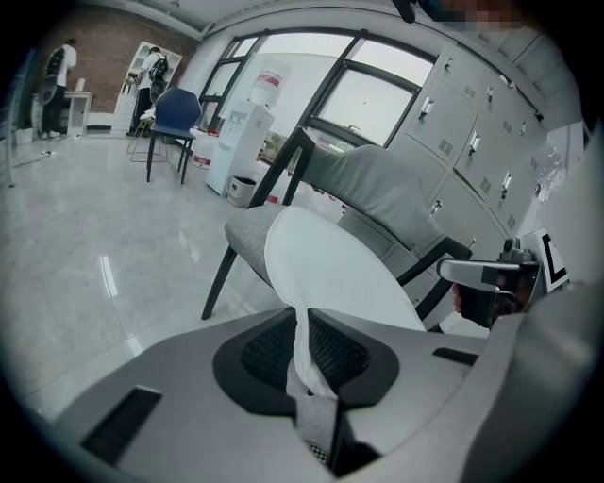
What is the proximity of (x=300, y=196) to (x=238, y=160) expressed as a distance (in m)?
0.682

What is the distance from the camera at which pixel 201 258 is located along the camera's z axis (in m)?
0.659

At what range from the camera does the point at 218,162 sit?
113.5 cm

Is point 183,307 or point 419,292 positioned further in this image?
point 419,292

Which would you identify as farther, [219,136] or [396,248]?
[219,136]

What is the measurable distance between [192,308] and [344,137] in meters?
1.790

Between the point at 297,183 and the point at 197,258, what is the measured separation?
0.634m

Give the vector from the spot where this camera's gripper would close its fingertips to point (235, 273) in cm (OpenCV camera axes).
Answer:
(-36.1, 13.3, 59.3)

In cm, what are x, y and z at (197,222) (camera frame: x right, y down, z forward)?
(-70.5, -10.6, 83.7)

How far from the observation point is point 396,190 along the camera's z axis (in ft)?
1.561

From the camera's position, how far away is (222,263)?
38.4cm

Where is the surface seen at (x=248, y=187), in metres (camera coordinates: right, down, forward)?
(-0.474, -0.447, 1.180)

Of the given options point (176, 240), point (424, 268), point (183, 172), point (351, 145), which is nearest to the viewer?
point (424, 268)

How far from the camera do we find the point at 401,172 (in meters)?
0.467

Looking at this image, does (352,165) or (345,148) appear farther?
(345,148)

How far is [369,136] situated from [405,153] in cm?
90.7

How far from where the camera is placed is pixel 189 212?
862 mm

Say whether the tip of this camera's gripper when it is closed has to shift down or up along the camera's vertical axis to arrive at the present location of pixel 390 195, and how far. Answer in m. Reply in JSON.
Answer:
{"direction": "up", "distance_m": 0.215}

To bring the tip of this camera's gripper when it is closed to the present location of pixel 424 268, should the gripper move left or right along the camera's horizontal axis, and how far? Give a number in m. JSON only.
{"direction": "right", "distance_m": 0.358}

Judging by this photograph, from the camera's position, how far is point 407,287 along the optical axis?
0.678m

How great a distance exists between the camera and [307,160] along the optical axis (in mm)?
389

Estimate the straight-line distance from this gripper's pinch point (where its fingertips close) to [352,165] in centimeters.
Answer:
53.3

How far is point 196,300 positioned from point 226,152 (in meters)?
1.191

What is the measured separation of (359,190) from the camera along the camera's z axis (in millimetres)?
521

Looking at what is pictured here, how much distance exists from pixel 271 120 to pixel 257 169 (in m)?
0.506

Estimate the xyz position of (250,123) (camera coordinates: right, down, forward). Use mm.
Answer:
(-427, -947, 955)

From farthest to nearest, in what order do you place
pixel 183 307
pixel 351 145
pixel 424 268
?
pixel 351 145 → pixel 183 307 → pixel 424 268
